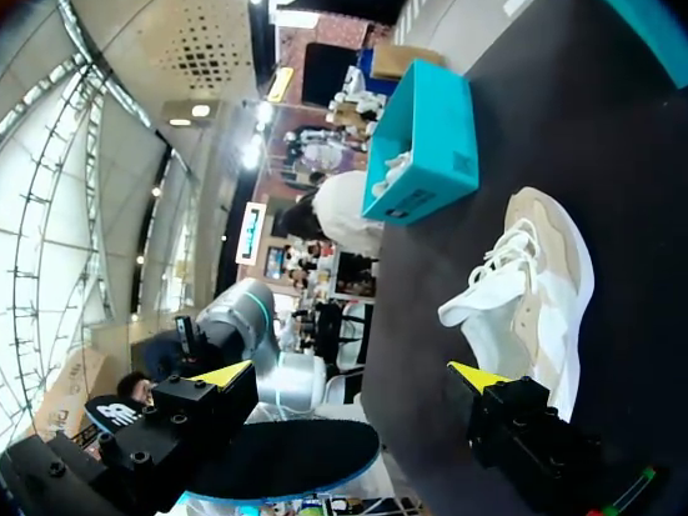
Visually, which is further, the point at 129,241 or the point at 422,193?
the point at 129,241

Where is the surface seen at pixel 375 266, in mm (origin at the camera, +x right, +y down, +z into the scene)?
(315, 87, 2642)

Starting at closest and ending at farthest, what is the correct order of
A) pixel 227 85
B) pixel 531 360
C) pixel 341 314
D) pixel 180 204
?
1. pixel 531 360
2. pixel 341 314
3. pixel 227 85
4. pixel 180 204

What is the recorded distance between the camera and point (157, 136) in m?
4.915

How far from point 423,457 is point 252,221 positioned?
23.874 feet

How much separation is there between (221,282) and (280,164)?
3.683 meters

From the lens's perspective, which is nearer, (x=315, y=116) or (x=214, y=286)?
(x=315, y=116)

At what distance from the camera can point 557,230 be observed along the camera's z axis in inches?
8.05

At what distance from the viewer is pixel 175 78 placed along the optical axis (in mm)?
4383

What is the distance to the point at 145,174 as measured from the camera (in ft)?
15.660

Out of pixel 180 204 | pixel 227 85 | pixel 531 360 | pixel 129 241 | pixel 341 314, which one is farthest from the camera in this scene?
pixel 180 204

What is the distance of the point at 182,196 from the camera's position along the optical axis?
6123 mm

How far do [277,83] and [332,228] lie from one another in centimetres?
583.7

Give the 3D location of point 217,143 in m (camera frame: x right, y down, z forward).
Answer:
(-3.335, -3.068, 5.924)

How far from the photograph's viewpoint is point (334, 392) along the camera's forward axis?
1.641 m

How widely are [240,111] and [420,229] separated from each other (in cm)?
679.2

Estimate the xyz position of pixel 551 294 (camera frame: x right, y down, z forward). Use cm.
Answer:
(19.2, 3.1, 18.7)

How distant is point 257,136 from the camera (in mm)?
6156

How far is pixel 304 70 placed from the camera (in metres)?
5.019

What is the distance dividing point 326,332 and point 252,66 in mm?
6452

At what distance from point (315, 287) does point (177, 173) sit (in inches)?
226.49

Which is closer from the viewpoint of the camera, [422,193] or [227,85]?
[422,193]

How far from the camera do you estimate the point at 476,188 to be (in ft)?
1.415
